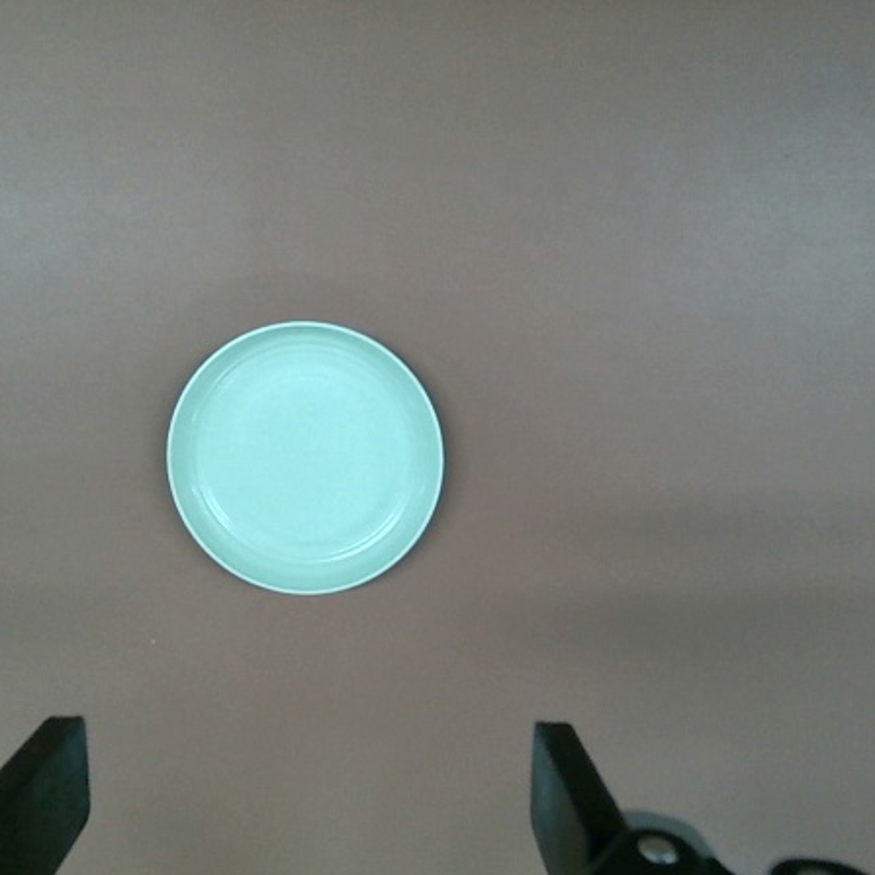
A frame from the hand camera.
To aim directly at the green plate at (304, 445), the end effector must shift, in its own camera frame, up.
Counting only the direction the gripper points, the green plate at (304, 445) is ahead of the jaw tips by 40.6 cm.
Lining my fingers up with the green plate at (304, 445) takes a sideways move of 3.2 cm to the left.
